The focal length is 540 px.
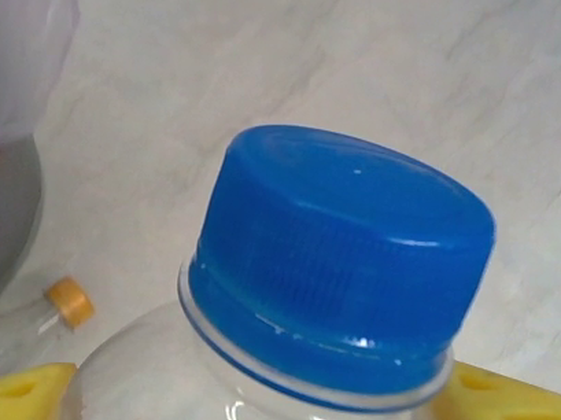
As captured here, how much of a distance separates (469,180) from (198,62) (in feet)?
0.815

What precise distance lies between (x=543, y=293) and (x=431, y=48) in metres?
0.236

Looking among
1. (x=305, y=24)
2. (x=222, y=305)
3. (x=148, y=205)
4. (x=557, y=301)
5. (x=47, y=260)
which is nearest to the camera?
(x=222, y=305)

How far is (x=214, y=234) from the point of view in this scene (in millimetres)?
76

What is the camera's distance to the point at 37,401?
74 mm

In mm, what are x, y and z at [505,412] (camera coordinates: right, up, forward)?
(29, -27, 74)

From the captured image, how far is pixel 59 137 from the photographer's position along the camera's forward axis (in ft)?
1.301

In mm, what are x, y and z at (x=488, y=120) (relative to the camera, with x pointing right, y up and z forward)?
(185, 80, 492)

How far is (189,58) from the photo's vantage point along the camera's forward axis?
0.449 metres

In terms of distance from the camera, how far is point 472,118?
48.8 cm

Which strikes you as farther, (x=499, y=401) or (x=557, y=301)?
(x=557, y=301)

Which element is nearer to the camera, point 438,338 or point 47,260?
point 438,338

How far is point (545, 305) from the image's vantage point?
0.433 metres

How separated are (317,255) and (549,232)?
1.464ft

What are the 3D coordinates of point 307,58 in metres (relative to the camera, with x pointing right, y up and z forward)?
(0.024, 0.134, 0.475)

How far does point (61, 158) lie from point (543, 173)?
40.2 cm

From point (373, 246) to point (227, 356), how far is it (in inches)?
0.96

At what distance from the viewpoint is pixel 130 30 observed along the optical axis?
0.446 m

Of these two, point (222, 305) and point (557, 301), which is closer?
point (222, 305)

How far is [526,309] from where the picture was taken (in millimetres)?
428

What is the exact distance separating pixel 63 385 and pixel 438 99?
45.9cm

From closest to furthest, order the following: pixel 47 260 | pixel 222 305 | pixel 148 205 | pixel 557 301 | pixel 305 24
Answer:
1. pixel 222 305
2. pixel 47 260
3. pixel 148 205
4. pixel 557 301
5. pixel 305 24

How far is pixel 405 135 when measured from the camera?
1.529 ft
